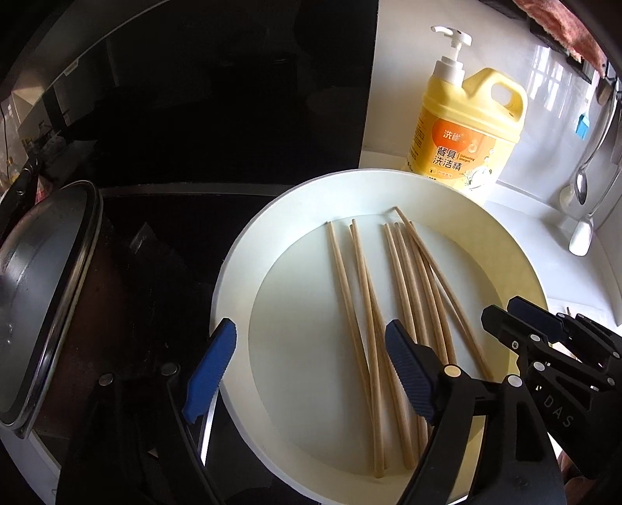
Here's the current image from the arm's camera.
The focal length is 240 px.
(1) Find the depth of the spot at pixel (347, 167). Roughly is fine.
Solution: about 28 cm
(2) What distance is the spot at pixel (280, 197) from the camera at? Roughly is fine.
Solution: about 19 cm
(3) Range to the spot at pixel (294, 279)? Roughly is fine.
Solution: about 22 cm
